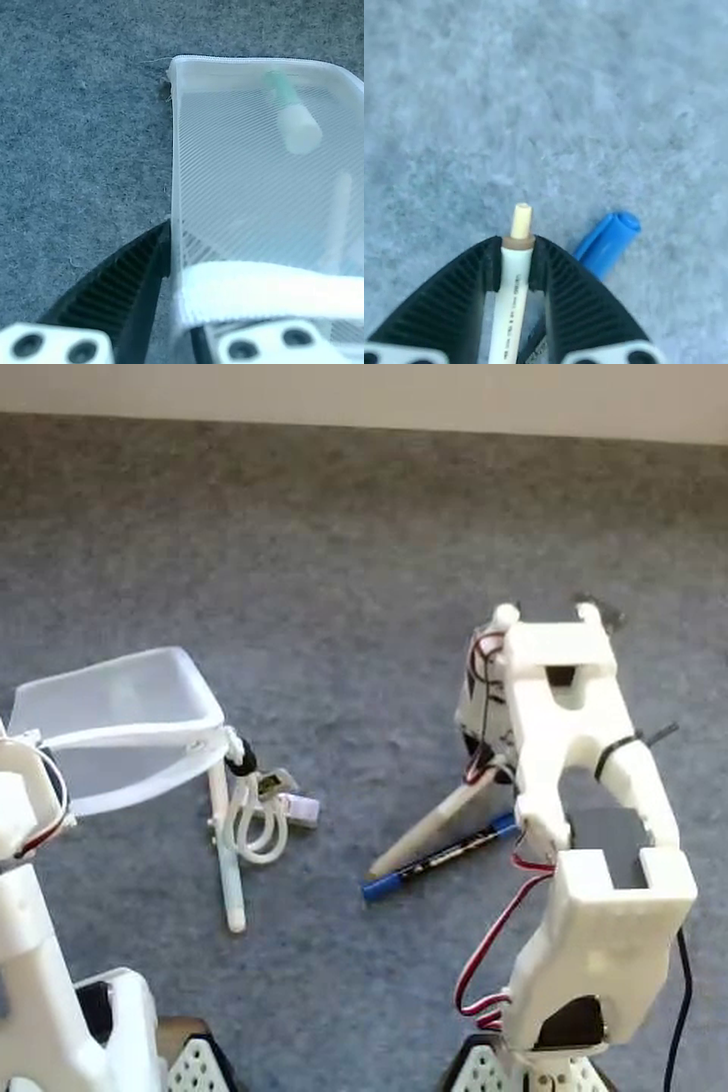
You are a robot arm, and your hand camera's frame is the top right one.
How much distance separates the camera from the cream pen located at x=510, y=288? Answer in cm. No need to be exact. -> 12
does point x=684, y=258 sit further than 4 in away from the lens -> Yes.
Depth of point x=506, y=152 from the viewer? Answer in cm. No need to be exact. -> 12
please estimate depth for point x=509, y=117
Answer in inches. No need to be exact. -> 5
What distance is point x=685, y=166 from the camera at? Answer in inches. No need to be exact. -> 5
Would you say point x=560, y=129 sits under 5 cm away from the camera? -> No.
